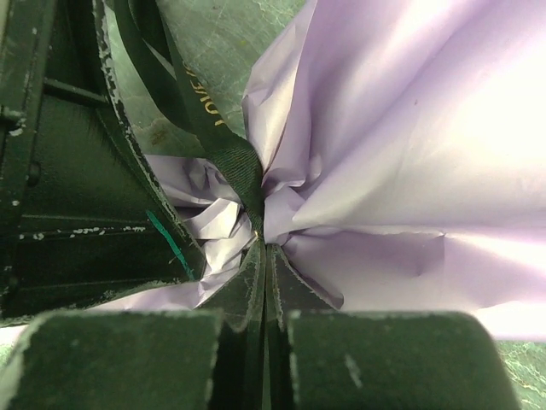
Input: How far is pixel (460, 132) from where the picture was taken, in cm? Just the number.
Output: 15.9
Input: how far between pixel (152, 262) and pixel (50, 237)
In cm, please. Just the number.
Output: 4.0
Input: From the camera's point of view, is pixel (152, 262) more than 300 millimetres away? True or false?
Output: false
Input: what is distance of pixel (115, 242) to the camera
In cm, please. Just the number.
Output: 10.9
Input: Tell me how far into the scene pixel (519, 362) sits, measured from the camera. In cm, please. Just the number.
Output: 18.0
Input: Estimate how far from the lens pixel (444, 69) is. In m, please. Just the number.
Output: 0.160
